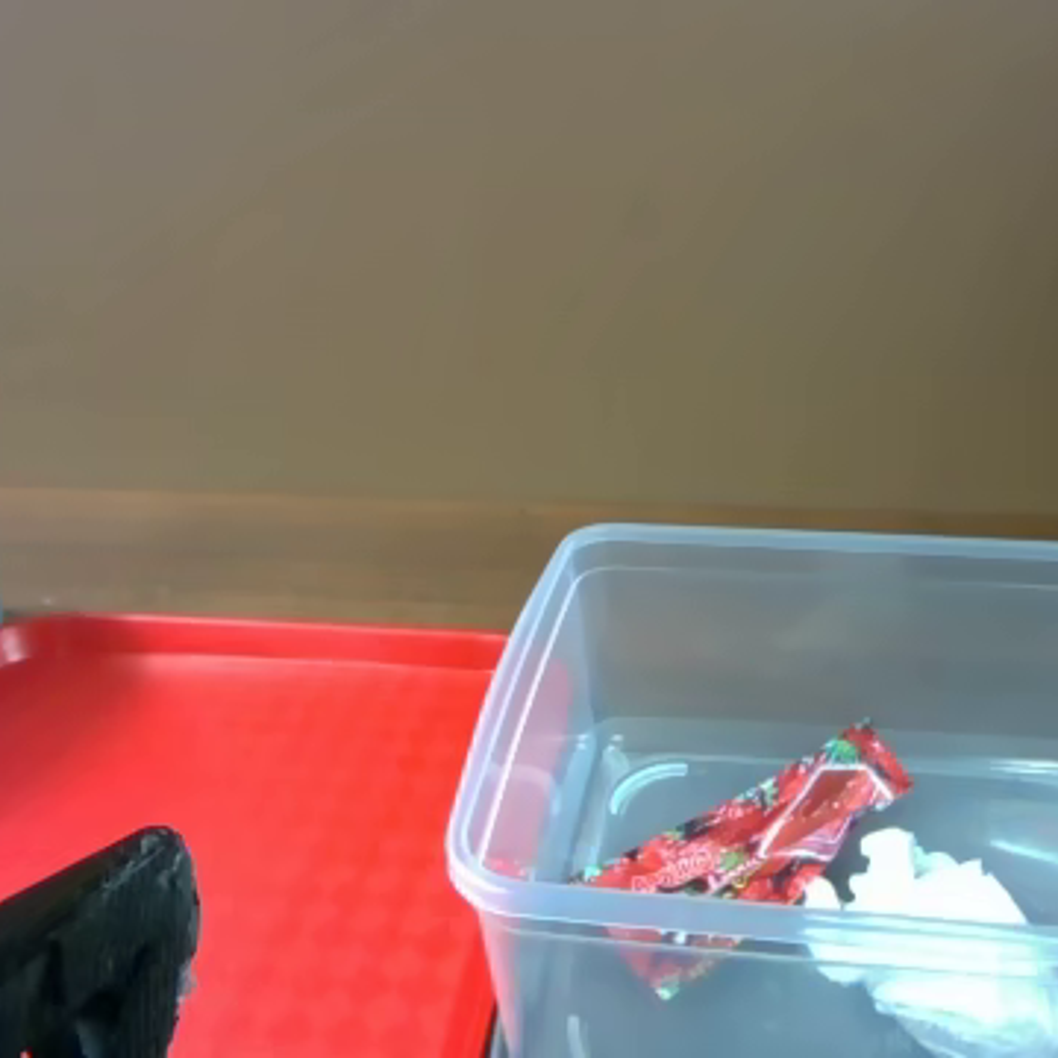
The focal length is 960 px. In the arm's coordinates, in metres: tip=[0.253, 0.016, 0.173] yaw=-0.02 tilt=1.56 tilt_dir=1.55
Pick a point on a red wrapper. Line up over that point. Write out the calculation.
Red wrapper: pixel (756, 847)
Going straight down, the gripper lands: below the image
Gap right in the image ~ 0.036 m
Gap up in the image ~ 0.174 m
Image right, in the arm's axes = (cos(yaw), sin(yaw)) = (cos(-0.02), sin(-0.02)) = (1.000, -0.020)
Image up, in the arm's axes = (-sin(yaw), cos(yaw)) = (0.020, 1.000)
Move = gap right * image right + gap up * image up = 0.036 * (1.000, -0.020) + 0.174 * (0.020, 1.000) = (0.039, 0.173) m
Goal = tip + move = (0.253, 0.016) + (0.039, 0.173) = (0.292, 0.189) m
Distance to move = sqrt(0.039**2 + 0.173**2) = 0.177 m
Lined up to begin with (within 0.02 m)? 0.177 >= 0.02, so no
